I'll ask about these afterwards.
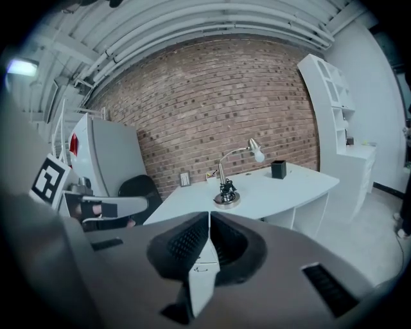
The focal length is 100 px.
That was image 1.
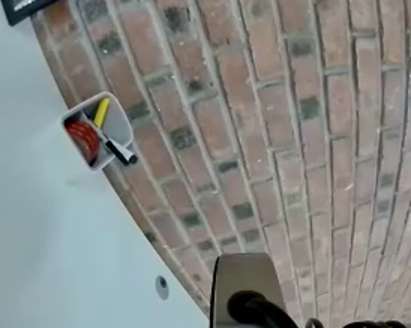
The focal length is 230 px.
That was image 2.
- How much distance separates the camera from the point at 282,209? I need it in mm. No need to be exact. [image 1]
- Close to 351 mm.
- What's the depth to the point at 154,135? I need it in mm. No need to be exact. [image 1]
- Close to 933 mm.
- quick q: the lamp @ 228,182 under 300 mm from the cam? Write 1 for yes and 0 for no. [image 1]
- 0
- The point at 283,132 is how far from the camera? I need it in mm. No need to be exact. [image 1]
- It's roughly 851 mm from the lens.
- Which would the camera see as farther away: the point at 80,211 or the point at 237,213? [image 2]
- I think the point at 237,213.
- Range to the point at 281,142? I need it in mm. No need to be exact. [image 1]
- That's 872 mm.
